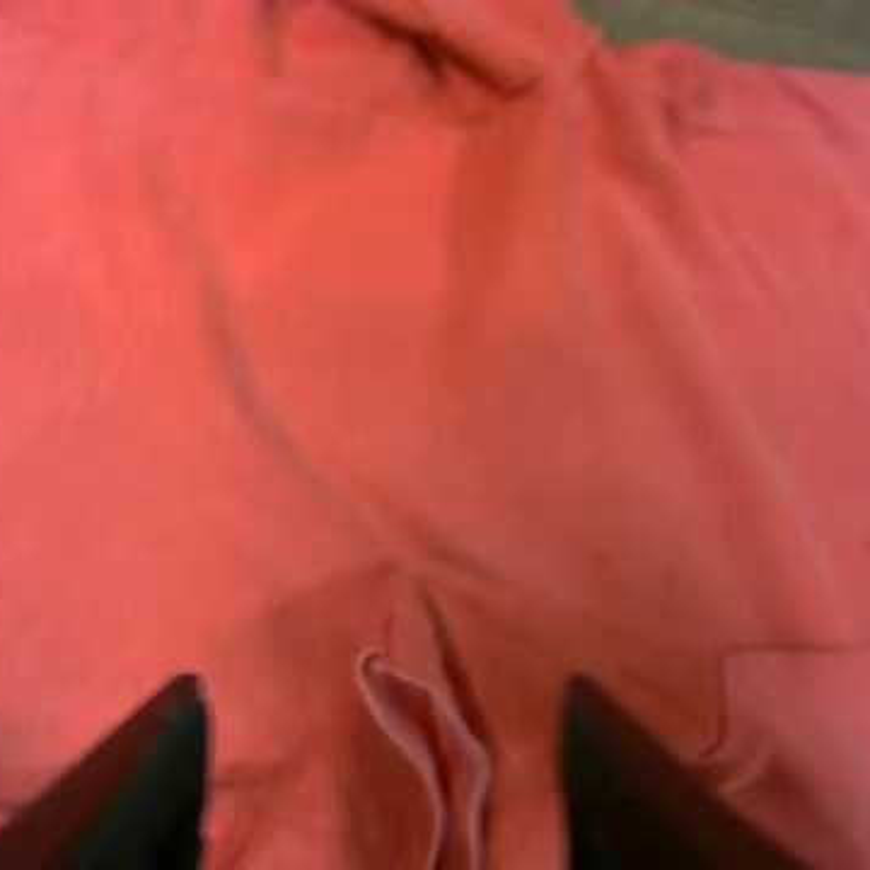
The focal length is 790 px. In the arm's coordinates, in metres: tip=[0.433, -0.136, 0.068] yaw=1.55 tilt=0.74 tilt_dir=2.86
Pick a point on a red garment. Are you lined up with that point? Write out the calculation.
Red garment: pixel (424, 354)
Going straight down, the gripper lands at: (299, 681)
Offset right in the image ≈ 0.027 m
Offset up in the image ≈ 0.077 m
Image right, in the arm's axes = (cos(yaw), sin(yaw)) = (cos(1.55), sin(1.55)) = (0.021, 1.000)
Image up, in the arm's axes = (-sin(yaw), cos(yaw)) = (-1.000, 0.021)
Move = offset right × image right + offset up × image up = 0.027 × (0.021, 1.000) + 0.077 × (-1.000, 0.021) = (-0.076, 0.029) m
Goal = tip + move = (0.433, -0.136) + (-0.076, 0.029) = (0.357, -0.107) m
Distance to move = √((-0.076)² + 0.029²) = 0.081 m
Lined up (within 0.02 m)? 0.081 ≥ 0.02, so no
